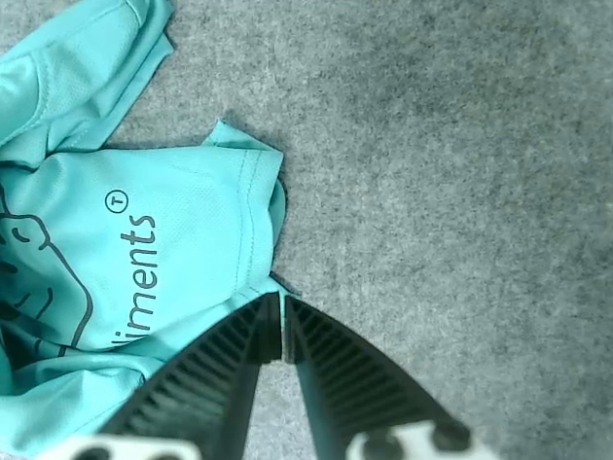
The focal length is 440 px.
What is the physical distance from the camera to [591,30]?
0.197m

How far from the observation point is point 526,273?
224mm

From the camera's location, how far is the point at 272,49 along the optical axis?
0.209 meters

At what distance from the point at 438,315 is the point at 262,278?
9.5 centimetres

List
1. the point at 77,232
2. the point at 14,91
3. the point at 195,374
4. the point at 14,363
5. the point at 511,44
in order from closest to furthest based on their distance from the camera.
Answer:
1. the point at 195,374
2. the point at 14,91
3. the point at 511,44
4. the point at 77,232
5. the point at 14,363

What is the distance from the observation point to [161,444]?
2.97 inches

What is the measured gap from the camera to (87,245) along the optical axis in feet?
0.734

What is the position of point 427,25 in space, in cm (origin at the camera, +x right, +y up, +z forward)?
(5.5, 9.3, 20.2)

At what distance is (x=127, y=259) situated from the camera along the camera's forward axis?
224mm

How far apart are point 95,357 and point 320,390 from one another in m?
0.185

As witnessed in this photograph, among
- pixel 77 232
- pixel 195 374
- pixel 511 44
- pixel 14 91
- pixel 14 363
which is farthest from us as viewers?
pixel 14 363

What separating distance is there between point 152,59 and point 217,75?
0.103 feet

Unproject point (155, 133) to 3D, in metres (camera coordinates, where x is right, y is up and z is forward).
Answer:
(-0.076, 0.049, 0.222)

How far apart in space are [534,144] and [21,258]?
0.265 m

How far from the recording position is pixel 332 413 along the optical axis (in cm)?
8.7

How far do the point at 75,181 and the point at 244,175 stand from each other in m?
0.084

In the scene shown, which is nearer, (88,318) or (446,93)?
(446,93)

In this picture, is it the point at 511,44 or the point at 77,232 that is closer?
the point at 511,44

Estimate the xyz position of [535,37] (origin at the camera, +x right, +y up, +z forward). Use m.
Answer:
(0.104, 0.087, 0.200)

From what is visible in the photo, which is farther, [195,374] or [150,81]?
[150,81]

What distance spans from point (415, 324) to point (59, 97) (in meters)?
0.202

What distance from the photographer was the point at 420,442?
0.246ft

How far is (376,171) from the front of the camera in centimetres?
21.7
